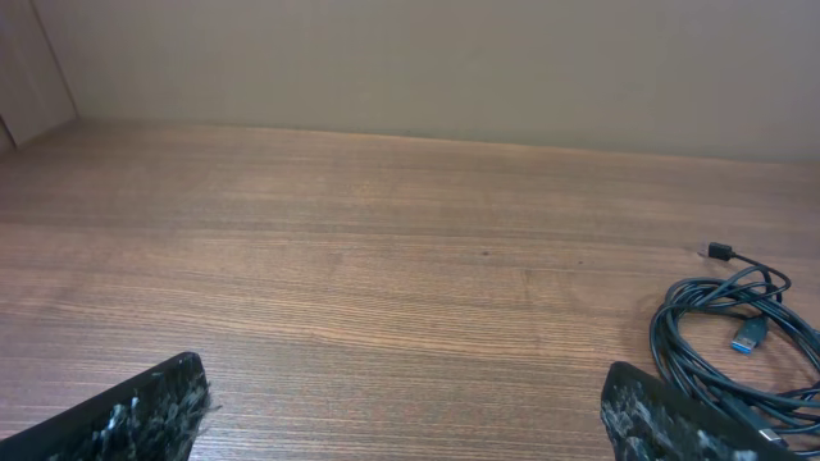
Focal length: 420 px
remaining gripper advance to the blue-tipped plug at (x=746, y=339) - 17 cm
the blue-tipped plug at (x=746, y=339) left/right of gripper - right
